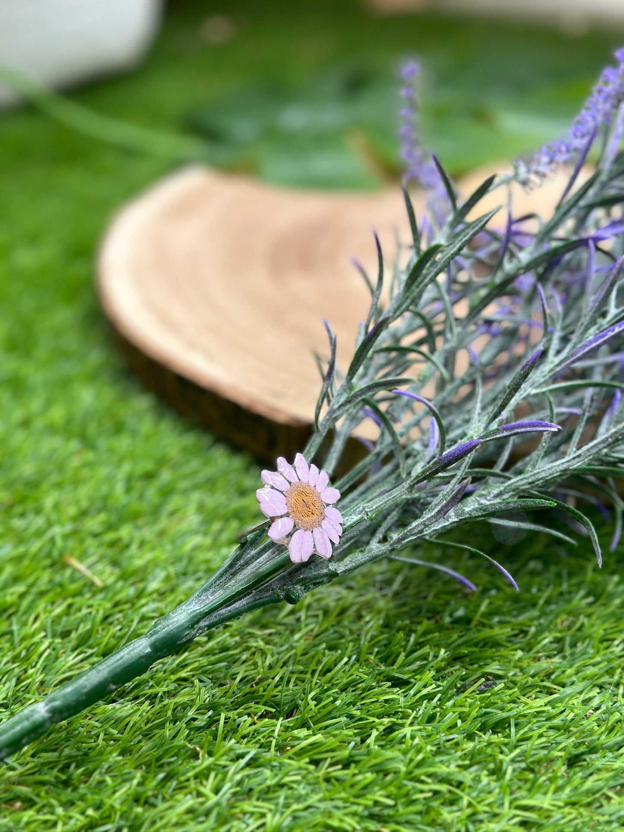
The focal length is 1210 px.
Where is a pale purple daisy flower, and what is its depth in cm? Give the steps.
Pixel: (300, 508)
Edge pixels: (280, 457), (321, 557)
Apparent span = √((321 − 280)² + (557 − 457)²) = 108 px
True span ≈ 1.4 cm
Depth = focal length × true span ÷ apparent span = 1210 × 1.4 ÷ 108 = 15.7 cm
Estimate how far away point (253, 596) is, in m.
0.164
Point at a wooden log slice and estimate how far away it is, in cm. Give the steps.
Pixel: (247, 293)
Edge pixels: (121, 346), (560, 183)
Apparent span = √((560 − 121)² + (346 − 183)²) = 468 px
True span ≈ 10.4 cm
Depth = focal length × true span ÷ apparent span = 1210 × 10.4 ÷ 468 = 26.9 cm
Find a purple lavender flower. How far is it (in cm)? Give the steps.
Pixel: (415, 148)
Edge pixels: (403, 63), (440, 223)
Apparent span = √((440 − 403)² + (223 − 63)²) = 164 px
True span ≈ 2.8 cm
Depth = focal length × true span ÷ apparent span = 1210 × 2.8 ÷ 164 = 20.7 cm
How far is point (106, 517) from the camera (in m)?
0.218
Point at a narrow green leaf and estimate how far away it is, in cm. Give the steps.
Pixel: (328, 375)
Edge pixels: (317, 429), (328, 324)
Apparent span = √((328 − 317)² + (429 − 324)²) = 106 px
True span ≈ 1.5 cm
Depth = focal length × true span ÷ apparent span = 1210 × 1.5 ÷ 106 = 17.1 cm
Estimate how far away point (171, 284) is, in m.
0.271
